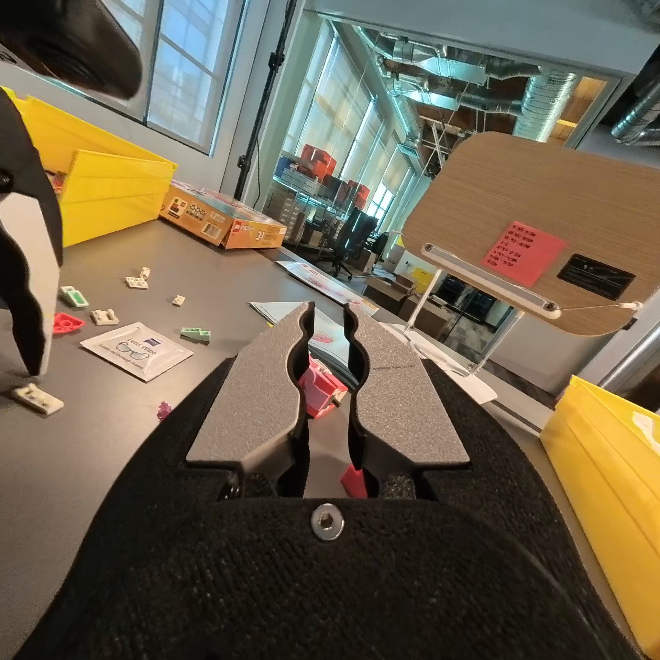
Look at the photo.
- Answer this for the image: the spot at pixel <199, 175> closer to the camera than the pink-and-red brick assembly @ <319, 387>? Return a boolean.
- False
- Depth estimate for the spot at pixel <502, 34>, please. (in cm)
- 214.6 cm.
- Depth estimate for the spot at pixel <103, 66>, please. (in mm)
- 118 mm.
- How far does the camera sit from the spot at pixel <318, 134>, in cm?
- 443.7 cm.
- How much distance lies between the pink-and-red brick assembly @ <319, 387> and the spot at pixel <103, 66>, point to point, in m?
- 0.212 m.
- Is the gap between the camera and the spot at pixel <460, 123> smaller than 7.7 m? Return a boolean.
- True
